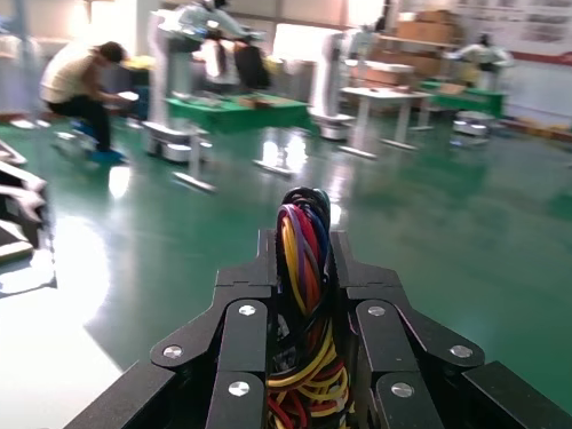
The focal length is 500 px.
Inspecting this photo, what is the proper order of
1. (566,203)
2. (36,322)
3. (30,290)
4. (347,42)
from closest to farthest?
1. (36,322)
2. (30,290)
3. (566,203)
4. (347,42)

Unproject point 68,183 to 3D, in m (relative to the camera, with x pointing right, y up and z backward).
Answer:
(-1.718, 0.242, -3.887)

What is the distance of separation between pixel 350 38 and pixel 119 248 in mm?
4056

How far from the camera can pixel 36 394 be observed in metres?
0.842

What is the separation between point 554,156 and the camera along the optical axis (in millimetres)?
6266

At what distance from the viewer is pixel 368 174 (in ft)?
16.084

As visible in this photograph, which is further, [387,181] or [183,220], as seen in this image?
[387,181]

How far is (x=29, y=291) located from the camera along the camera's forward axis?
1.682 metres

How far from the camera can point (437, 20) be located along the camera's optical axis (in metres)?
6.929

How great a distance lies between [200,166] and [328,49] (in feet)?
7.737

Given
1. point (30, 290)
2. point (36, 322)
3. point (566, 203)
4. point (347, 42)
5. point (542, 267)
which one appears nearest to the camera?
point (36, 322)

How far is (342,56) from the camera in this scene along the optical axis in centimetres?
583.5

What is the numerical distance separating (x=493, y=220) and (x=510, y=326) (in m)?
1.563

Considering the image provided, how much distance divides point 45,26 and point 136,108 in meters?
1.147

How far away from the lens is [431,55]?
23.238ft

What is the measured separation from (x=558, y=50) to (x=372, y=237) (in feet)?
15.151

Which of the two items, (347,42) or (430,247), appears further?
(347,42)

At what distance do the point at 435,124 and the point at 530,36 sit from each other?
1.598 meters

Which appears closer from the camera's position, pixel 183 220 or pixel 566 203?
pixel 183 220

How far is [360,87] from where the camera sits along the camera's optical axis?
6271 mm

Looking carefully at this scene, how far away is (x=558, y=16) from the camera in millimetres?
6382

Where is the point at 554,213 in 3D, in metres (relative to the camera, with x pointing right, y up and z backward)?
(2.258, 0.006, -4.264)

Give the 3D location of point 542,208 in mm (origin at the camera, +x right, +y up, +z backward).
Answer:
(2210, 45, -4362)
